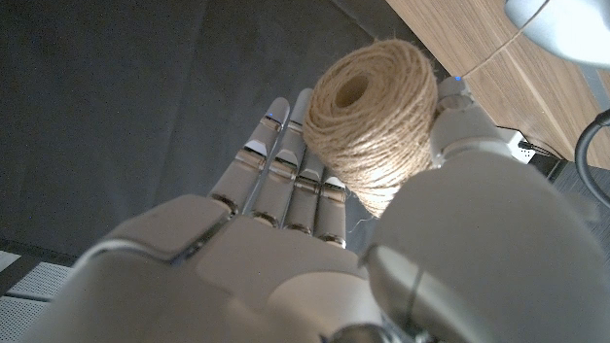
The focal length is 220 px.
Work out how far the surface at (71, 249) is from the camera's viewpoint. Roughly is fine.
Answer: 52 centimeters
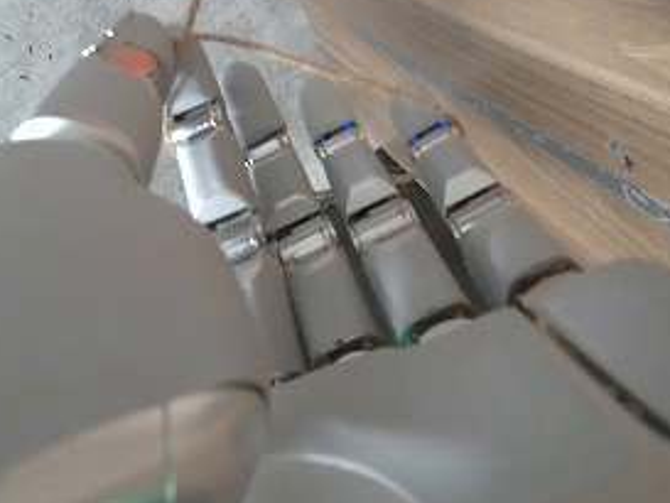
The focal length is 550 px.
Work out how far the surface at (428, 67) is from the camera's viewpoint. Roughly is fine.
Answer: 53 centimeters
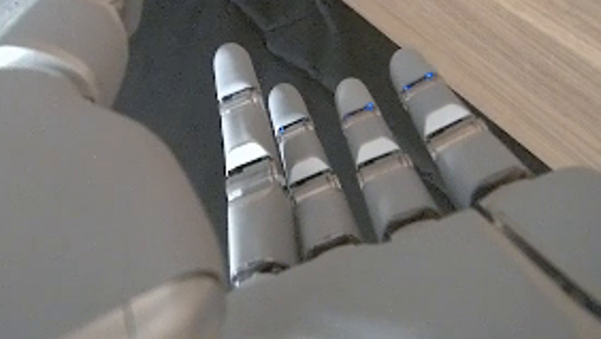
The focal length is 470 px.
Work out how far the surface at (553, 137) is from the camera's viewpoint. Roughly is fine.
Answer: 38 centimeters
